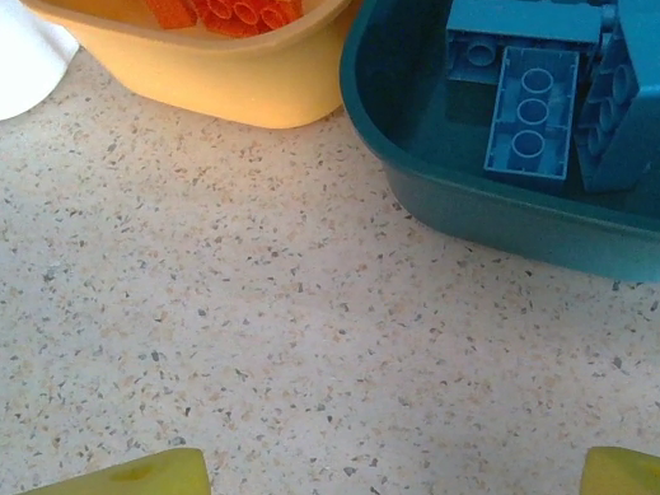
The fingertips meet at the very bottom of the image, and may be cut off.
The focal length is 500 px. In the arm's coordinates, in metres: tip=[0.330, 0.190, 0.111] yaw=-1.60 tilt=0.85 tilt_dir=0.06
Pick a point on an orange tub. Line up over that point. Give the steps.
Orange tub: at (232, 85)
Spot straight below the gripper: (420, 483)
Error right in the picture ≈ -0.068 m
Error up in the picture ≈ 0.148 m
Picture right, in the arm's axes = (cos(yaw), sin(yaw)) = (cos(-1.60), sin(-1.60)) = (-0.029, -1.000)
Picture up, in the arm's axes = (-sin(yaw), cos(yaw)) = (1.000, -0.029)
Move = error right × picture right + error up × picture up = -0.068 × (-0.029, -1.000) + 0.148 × (1.000, -0.029) = (0.150, 0.064) m
New position = tip + move = (0.330, 0.190) + (0.150, 0.064) = (0.480, 0.254) m
Distance to move = √(0.150² + 0.064²) = 0.163 m
Lined up already (within 0.02 m)? 0.163 ≥ 0.02, so no
